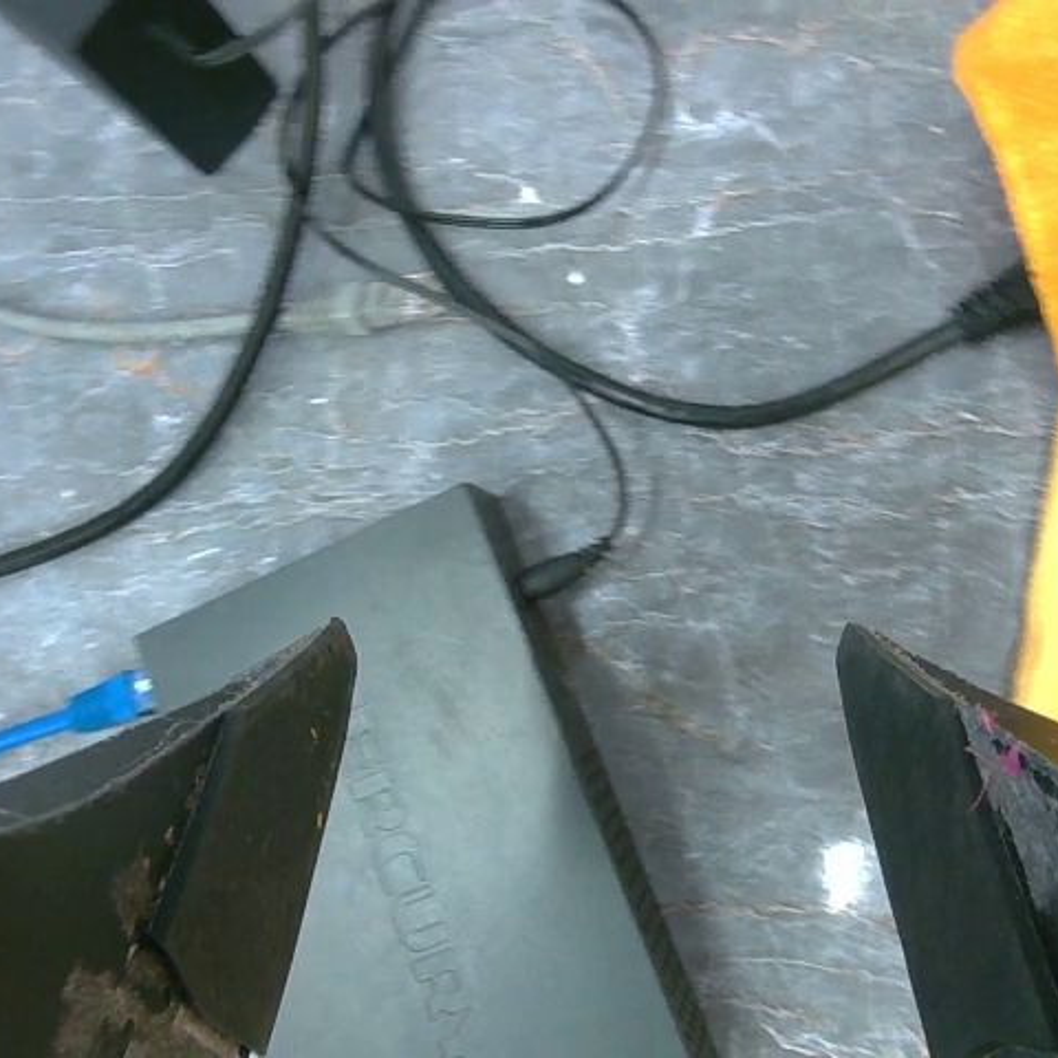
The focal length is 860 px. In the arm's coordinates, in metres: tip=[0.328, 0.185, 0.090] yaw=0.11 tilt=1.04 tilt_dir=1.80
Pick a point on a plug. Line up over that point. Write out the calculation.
Plug: at (111, 702)
Going straight down, the gripper lands at: (655, 658)
Offset right in the picture ~ -0.147 m
Offset up in the picture ~ -0.011 m
Picture right, in the arm's axes = (cos(yaw), sin(yaw)) = (cos(0.11), sin(0.11)) = (0.994, 0.110)
Picture up, in the arm's axes = (-sin(yaw), cos(yaw)) = (-0.110, 0.994)
Move = offset right * picture right + offset up * picture up = -0.147 * (0.994, 0.110) + (-0.011) * (-0.110, 0.994) = (-0.145, -0.027) m
New position = tip + move = (0.328, 0.185) + (-0.145, -0.027) = (0.183, 0.158) m
Length of the move = sqrt((-0.145)**2 + (-0.027)**2) = 0.147 m
Already lined up (within 0.02 m)? 0.147 >= 0.02, so no
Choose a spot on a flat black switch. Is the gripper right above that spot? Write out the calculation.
Flat black switch: at (459, 818)
Going straight down, the gripper lands at: (655, 658)
Offset right in the picture ~ -0.044 m
Offset up in the picture ~ -0.037 m
Picture right, in the arm's axes = (cos(yaw), sin(yaw)) = (cos(0.11), sin(0.11)) = (0.994, 0.110)
Picture up, in the arm's axes = (-sin(yaw), cos(yaw)) = (-0.110, 0.994)
Move = offset right * picture right + offset up * picture up = -0.044 * (0.994, 0.110) + (-0.037) * (-0.110, 0.994) = (-0.040, -0.042) m
New position = tip + move = (0.328, 0.185) + (-0.040, -0.042) = (0.288, 0.143) m
Length of the move = sqrt((-0.040)**2 + (-0.042)**2) = 0.058 m
Lined up (within 0.02 m)? 0.058 >= 0.02, so no
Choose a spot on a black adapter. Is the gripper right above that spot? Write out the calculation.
Black adapter: at (173, 67)
Going straight down, the gripper lands at: (655, 658)
Offset right in the picture ~ -0.123 m
Offset up in the picture ~ 0.158 m
Picture right, in the arm's axes = (cos(yaw), sin(yaw)) = (cos(0.11), sin(0.11)) = (0.994, 0.110)
Picture up, in the arm's axes = (-sin(yaw), cos(yaw)) = (-0.110, 0.994)
Move = offset right * picture right + offset up * picture up = -0.123 * (0.994, 0.110) + 0.158 * (-0.110, 0.994) = (-0.140, 0.144) m
New position = tip + move = (0.328, 0.185) + (-0.140, 0.144) = (0.188, 0.329) m
Length of the move = sqrt((-0.140)**2 + 0.144**2) = 0.201 m
Lined up (within 0.02 m)? 0.201 >= 0.02, so no
